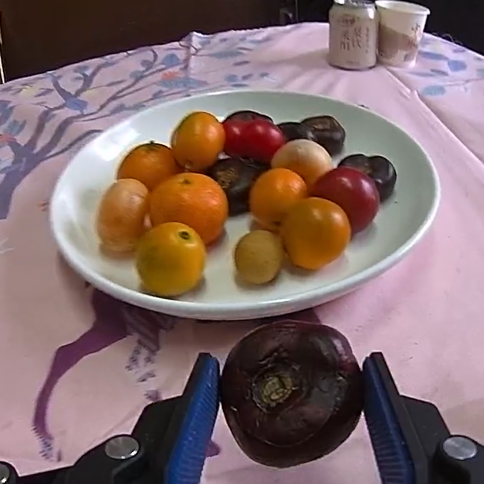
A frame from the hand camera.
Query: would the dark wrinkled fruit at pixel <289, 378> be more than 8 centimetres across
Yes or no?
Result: no
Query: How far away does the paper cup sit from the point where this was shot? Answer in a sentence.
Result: The z-distance from the camera to the paper cup is 48.8 centimetres.
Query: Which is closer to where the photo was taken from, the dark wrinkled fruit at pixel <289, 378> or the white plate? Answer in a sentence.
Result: Measured from the camera, the closer of the dark wrinkled fruit at pixel <289, 378> and the white plate is the dark wrinkled fruit.
